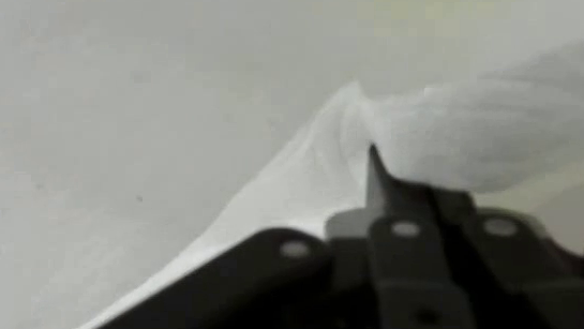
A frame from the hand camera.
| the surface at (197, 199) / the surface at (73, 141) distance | 4 cm. |
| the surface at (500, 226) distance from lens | 13 cm. |
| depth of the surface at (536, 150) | 16 cm. |
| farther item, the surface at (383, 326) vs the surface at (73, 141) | The surface at (73, 141). |
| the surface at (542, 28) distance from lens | 20 cm. |
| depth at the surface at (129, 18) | 18 cm. |
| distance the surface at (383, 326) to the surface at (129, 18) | 11 cm. |
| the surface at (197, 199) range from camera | 21 cm. |
